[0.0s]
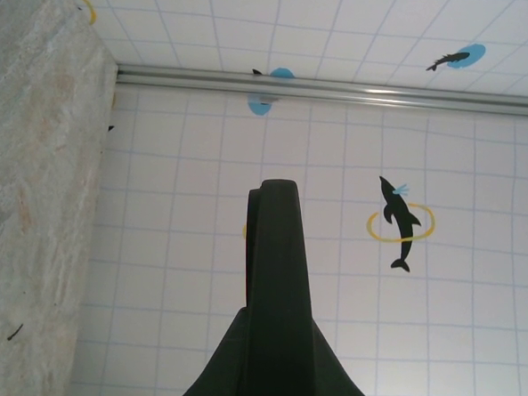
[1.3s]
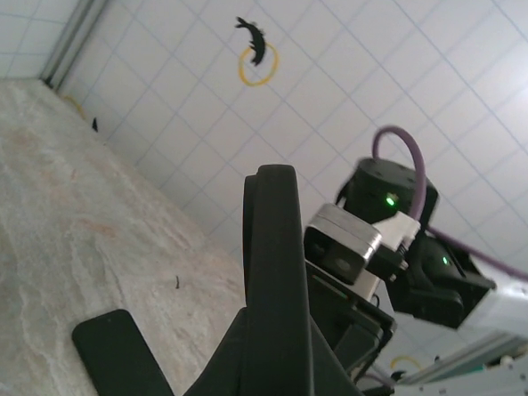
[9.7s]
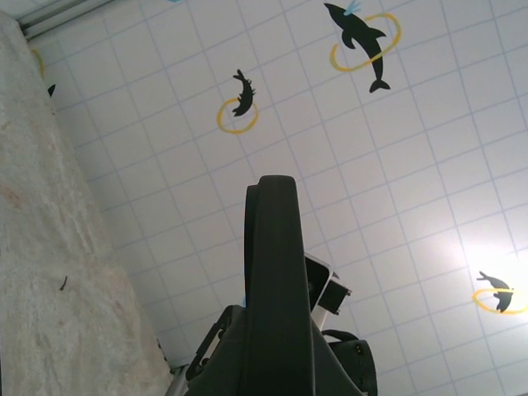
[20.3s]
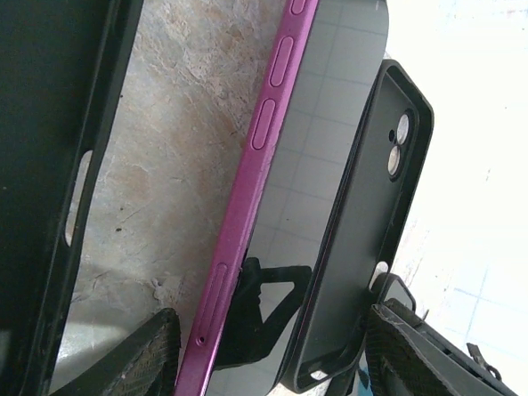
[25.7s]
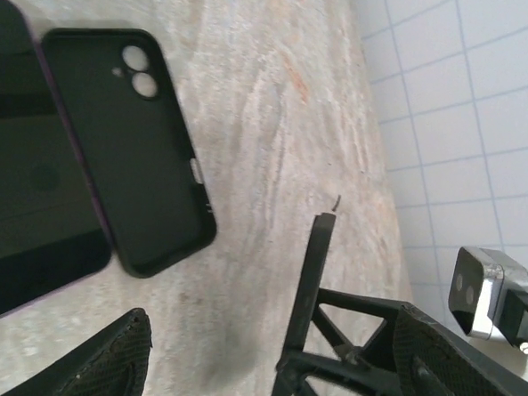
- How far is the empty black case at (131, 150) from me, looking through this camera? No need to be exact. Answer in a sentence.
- It's about 0.22m away.
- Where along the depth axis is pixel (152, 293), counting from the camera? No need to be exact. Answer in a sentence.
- Its depth is about 0.22m.
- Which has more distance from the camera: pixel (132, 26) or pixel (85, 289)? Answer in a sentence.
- That's pixel (132, 26).
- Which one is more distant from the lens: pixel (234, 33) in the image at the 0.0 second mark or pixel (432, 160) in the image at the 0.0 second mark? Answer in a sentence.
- Pixel (432, 160) in the image at the 0.0 second mark is the more distant one.
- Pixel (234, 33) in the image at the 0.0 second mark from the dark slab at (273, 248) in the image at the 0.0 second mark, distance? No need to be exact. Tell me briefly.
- Roughly 0.57m.
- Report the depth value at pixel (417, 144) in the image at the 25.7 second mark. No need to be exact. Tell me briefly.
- Maybe 0.54m.
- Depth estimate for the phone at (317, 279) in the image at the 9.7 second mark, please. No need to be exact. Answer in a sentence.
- It's about 0.27m away.
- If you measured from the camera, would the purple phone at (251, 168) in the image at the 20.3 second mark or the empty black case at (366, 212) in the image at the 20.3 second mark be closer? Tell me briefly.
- The purple phone, by the look of it.
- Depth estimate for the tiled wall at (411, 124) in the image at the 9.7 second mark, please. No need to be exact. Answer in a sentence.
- It's about 0.65m away.
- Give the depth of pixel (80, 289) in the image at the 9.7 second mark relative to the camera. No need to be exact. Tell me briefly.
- Close to 0.52m.
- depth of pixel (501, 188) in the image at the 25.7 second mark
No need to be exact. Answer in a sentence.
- It's roughly 0.48m from the lens.
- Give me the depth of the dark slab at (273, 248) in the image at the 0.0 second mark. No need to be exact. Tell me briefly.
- About 0.08m.
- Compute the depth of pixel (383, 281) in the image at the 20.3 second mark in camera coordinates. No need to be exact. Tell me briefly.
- About 0.21m.
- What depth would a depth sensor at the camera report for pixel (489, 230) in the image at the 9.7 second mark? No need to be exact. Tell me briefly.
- Approximately 0.67m.
